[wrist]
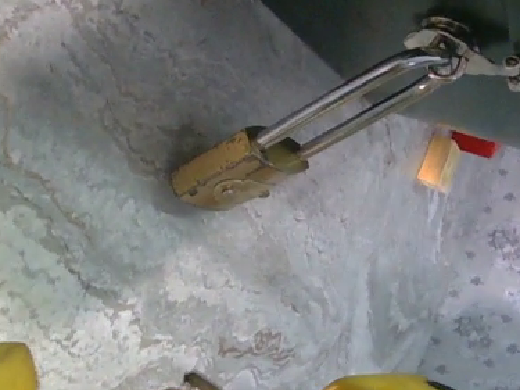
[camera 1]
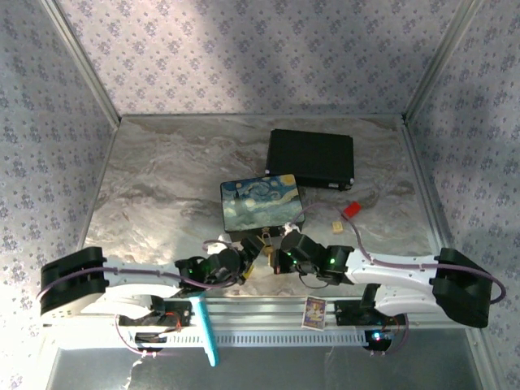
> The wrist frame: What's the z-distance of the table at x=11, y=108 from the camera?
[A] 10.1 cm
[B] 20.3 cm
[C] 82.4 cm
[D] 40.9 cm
A
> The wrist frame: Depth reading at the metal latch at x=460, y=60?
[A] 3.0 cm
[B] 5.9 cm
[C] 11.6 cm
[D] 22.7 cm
C
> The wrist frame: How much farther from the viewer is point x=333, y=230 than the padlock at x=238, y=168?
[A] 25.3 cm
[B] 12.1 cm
B
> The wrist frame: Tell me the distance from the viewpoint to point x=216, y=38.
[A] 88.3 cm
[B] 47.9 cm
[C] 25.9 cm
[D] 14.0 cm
D
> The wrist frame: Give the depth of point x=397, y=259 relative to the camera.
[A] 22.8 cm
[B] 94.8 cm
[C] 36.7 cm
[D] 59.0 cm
C
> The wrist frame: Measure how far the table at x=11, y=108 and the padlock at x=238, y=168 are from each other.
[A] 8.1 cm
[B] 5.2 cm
B
